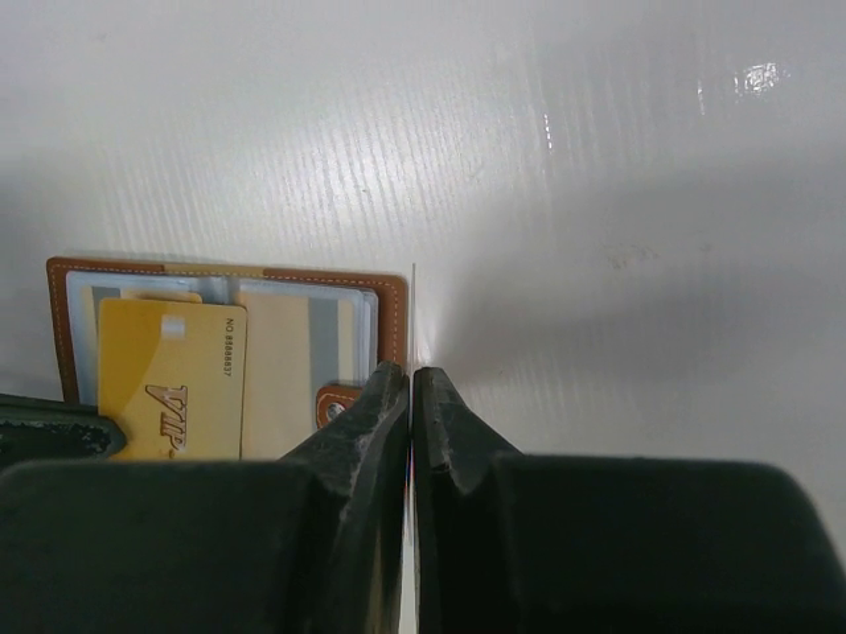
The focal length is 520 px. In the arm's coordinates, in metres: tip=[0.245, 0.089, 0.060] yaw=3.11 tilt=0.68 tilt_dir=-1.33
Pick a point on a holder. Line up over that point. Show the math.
Holder: at (283, 350)
Spot straight below the gripper: (442, 332)
Offset right in the picture ≈ -0.063 m
Offset up in the picture ≈ -0.010 m
Picture right, in the arm's axes = (cos(yaw), sin(yaw)) = (cos(3.11), sin(3.11)) = (-1.000, 0.032)
Picture up, in the arm's axes = (-sin(yaw), cos(yaw)) = (-0.032, -1.000)
Move = offset right × picture right + offset up × picture up = -0.063 × (-1.000, 0.032) + (-0.010) × (-0.032, -1.000) = (0.063, 0.008) m
Target = tip + move = (0.245, 0.089) + (0.063, 0.008) = (0.308, 0.097) m
Distance to move = √(0.063² + 0.008²) = 0.064 m
Already lined up (within 0.02 m)? 0.064 ≥ 0.02, so no
